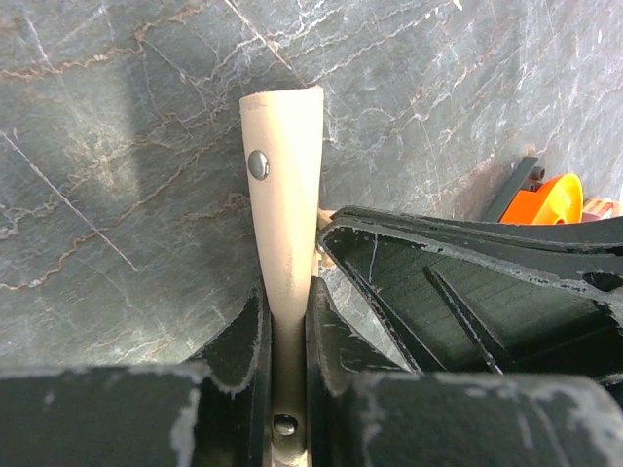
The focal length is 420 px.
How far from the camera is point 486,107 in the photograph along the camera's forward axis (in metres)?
0.249

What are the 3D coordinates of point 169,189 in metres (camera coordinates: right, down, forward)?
(-0.046, -0.014, 0.134)

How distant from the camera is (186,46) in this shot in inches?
4.95

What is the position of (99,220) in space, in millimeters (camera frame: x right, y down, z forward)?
(-63, -4, 122)

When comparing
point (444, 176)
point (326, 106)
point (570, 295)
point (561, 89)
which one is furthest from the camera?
point (561, 89)

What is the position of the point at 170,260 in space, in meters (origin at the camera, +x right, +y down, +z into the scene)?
(-0.048, 0.009, 0.141)

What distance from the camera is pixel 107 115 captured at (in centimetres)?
11.6

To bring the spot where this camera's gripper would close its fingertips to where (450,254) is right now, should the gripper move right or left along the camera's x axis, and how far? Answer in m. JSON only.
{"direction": "right", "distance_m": 0.049}

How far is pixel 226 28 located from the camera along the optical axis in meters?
0.132

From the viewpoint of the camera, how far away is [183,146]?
5.25 inches

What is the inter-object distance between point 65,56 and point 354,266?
10.3 cm

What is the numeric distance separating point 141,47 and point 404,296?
0.362ft

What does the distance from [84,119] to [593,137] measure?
423 millimetres

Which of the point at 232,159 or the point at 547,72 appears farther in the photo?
the point at 547,72

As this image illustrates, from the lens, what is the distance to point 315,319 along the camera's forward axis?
101 mm

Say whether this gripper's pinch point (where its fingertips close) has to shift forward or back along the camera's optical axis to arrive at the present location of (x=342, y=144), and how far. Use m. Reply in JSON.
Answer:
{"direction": "forward", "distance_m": 0.030}

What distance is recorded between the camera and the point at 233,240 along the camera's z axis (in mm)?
155

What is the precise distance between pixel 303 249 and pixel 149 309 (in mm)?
69

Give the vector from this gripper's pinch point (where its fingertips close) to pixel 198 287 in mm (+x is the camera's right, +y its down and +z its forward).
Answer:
(-34, 0, 2)

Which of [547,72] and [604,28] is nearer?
[547,72]

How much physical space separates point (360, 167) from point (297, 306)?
10.0cm

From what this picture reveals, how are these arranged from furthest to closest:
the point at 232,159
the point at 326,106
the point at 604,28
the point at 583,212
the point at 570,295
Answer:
the point at 583,212
the point at 604,28
the point at 326,106
the point at 232,159
the point at 570,295

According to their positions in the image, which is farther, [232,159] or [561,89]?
[561,89]

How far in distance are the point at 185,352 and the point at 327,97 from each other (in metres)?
0.112

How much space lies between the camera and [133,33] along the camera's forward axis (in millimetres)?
115

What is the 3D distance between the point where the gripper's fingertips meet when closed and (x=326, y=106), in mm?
73

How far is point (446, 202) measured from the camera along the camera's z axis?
9.75 inches
